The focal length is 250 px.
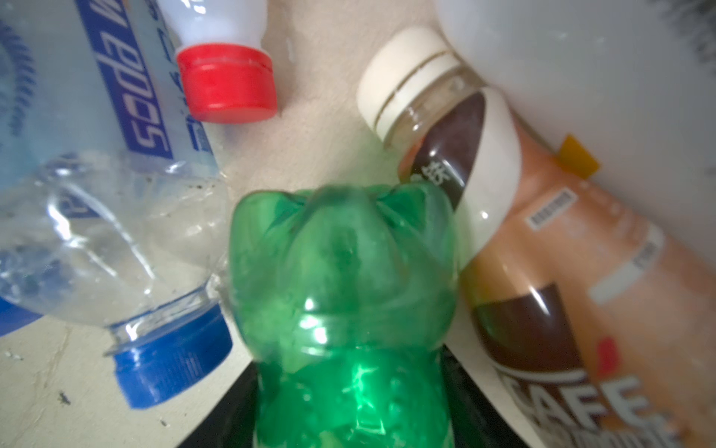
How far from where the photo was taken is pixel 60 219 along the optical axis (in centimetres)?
6.6

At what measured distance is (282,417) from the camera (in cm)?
6.1

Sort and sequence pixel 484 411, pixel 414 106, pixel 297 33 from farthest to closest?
pixel 297 33, pixel 414 106, pixel 484 411

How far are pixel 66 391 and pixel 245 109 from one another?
16.5 centimetres

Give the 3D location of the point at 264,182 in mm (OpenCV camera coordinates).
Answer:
(-39, -16, 111)

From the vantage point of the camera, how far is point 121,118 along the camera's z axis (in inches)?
2.65

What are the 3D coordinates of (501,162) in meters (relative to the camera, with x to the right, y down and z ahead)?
(0.042, -0.016, 0.072)

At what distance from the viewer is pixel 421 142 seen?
0.08 m

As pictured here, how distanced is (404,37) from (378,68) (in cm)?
1.2

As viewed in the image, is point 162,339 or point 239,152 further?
point 239,152

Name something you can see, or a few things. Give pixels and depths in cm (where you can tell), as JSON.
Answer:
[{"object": "green bottle", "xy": [345, 271]}, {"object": "brown bottle", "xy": [543, 271]}, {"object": "red-capped bottle", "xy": [228, 77], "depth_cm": 8.3}, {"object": "soda bottle", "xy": [116, 232], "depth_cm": 7.1}]

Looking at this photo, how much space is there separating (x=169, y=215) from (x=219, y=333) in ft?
0.14

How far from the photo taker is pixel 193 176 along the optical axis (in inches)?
3.43

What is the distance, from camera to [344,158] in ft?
0.35

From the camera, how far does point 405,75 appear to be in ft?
0.26

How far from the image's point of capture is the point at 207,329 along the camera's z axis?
8.8 cm

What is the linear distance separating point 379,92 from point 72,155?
0.09 metres

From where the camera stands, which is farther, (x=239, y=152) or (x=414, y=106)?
(x=239, y=152)
